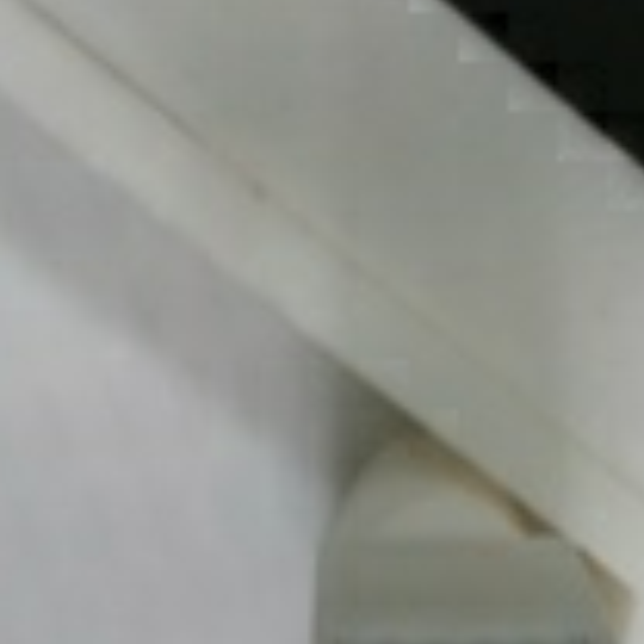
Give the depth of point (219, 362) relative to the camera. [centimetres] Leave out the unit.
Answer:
14.7
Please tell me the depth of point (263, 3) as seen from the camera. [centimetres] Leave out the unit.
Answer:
11.7
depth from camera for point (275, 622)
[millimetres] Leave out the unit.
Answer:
149
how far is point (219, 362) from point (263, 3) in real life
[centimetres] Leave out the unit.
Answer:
3.9
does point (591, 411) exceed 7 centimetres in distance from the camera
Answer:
yes
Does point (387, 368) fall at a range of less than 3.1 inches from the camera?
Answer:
no
